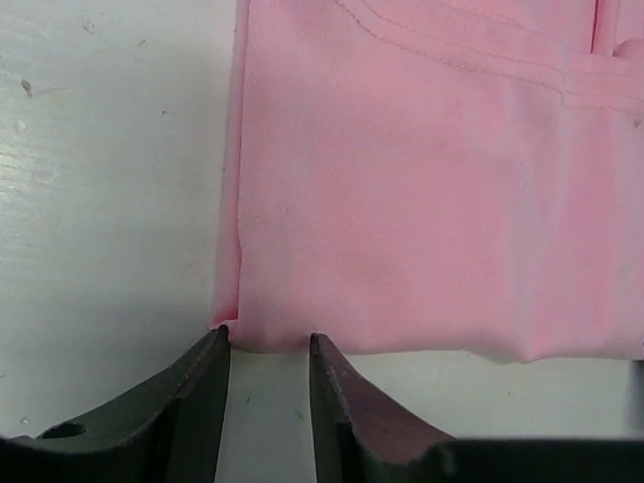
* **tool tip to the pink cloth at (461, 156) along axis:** 8cm
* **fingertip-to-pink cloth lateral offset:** Right: 7cm
